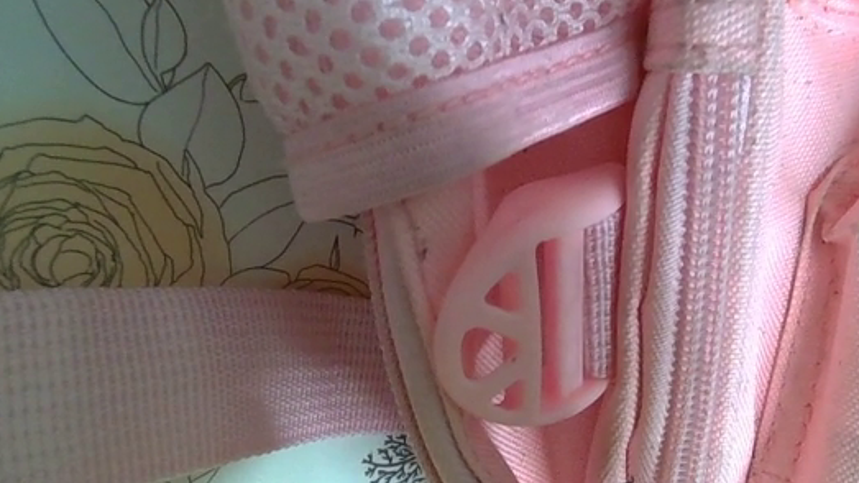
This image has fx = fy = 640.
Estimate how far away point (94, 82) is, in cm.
8.5
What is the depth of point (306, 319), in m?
0.110
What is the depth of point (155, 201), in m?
0.092
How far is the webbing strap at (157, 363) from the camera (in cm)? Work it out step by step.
Real span ≈ 2.8 cm
Edges: (150, 289), (168, 477)
Span in pixels = √((168 − 150)² + (477 − 289)²) = 189 px
Depth = focal length × real span / span in pixels = 640 × 2.8 / 189 = 9.5 cm
